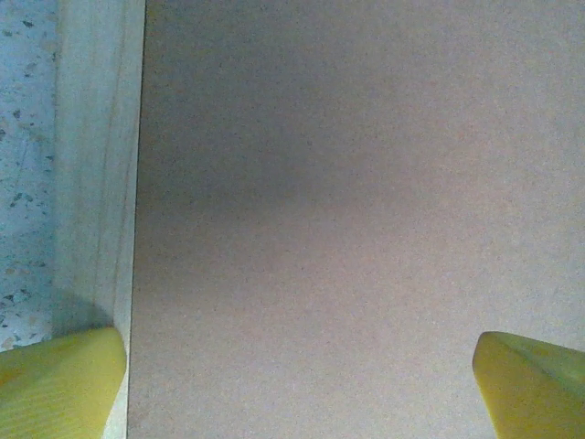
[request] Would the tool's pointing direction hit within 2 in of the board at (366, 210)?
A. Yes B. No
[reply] A
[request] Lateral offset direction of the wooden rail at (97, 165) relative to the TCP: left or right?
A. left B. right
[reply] A
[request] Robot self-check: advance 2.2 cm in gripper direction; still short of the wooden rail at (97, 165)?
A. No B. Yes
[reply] B
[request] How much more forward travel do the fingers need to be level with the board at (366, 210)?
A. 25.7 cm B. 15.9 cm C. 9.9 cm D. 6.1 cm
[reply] D
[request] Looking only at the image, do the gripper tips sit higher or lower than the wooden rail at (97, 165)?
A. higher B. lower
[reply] B
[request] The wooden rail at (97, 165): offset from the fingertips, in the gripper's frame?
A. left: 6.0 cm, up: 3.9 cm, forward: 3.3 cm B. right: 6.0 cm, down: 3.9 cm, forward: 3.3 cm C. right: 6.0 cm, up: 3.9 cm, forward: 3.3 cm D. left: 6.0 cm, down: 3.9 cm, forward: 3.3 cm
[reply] A
